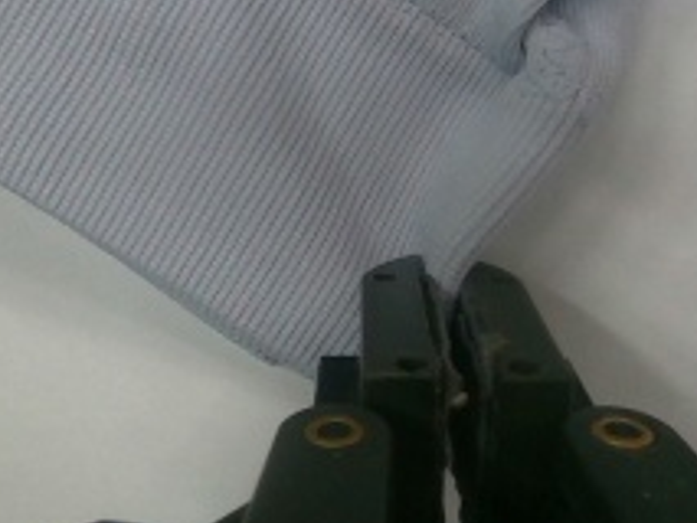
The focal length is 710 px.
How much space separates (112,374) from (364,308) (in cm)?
5.9

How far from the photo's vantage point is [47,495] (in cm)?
12.3

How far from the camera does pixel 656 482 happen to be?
64 mm

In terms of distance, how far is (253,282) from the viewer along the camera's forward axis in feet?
0.352

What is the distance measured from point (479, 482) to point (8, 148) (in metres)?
0.086

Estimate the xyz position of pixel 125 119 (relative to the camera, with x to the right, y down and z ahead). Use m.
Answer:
(-0.034, -0.022, 0.111)

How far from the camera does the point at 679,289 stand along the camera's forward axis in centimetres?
11.7

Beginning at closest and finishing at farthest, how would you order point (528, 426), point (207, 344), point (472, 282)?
point (528, 426)
point (472, 282)
point (207, 344)

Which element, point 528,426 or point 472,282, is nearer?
point 528,426

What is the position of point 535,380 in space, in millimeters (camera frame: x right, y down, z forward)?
(20, 13, 75)

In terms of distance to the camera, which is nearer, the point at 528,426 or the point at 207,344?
the point at 528,426

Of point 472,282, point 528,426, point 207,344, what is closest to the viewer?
point 528,426

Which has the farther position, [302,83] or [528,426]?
[302,83]

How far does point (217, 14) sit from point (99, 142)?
0.027 m

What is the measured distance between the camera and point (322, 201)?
111 mm

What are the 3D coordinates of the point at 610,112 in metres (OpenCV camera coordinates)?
(0.048, -0.027, 0.130)

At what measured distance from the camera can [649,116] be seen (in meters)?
0.127

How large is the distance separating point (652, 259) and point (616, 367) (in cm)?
2.0

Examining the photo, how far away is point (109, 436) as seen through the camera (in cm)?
12.4

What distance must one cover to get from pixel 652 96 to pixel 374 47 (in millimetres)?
53

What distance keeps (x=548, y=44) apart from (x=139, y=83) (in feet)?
0.205

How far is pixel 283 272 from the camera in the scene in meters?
0.108

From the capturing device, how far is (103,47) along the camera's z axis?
111 mm
